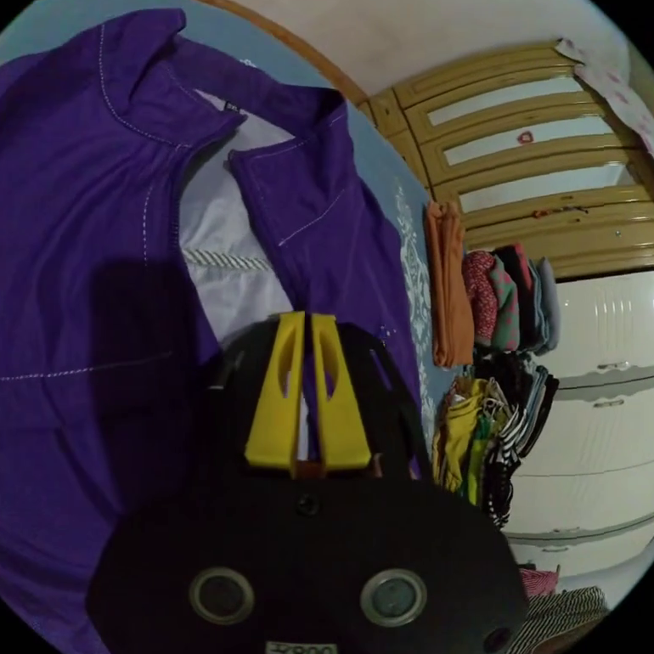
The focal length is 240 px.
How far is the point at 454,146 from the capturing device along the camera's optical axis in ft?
3.995

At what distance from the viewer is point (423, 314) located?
1.552 feet

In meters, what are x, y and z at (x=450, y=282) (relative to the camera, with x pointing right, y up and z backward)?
(0.292, 0.104, -0.515)

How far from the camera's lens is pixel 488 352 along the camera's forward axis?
84.2cm

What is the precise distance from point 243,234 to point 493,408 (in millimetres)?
684

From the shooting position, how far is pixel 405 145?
55.59 inches

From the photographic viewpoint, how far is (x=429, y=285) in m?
0.518

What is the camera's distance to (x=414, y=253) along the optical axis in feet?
1.513

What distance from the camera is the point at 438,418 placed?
0.534 metres

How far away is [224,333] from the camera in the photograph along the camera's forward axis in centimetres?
14.3

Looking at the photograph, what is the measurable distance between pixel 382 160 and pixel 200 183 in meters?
0.404

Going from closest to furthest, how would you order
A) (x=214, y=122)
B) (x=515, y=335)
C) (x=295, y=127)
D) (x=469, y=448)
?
(x=214, y=122)
(x=295, y=127)
(x=469, y=448)
(x=515, y=335)

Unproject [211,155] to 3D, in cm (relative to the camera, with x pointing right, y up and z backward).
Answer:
(-8.0, 12.1, -12.9)

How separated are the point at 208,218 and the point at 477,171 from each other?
174.0 cm

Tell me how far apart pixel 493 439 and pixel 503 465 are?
6.7cm

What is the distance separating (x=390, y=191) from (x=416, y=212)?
0.146 m

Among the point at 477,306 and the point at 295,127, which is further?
the point at 477,306

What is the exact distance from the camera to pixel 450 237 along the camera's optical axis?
51.0 centimetres

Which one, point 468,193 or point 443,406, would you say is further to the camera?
point 468,193

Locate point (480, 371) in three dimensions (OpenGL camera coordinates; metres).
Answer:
(0.606, -0.174, -0.824)

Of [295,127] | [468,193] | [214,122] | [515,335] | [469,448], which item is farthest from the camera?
[468,193]

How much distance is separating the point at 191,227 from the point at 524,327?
1.094m

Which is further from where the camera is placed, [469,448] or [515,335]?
[515,335]
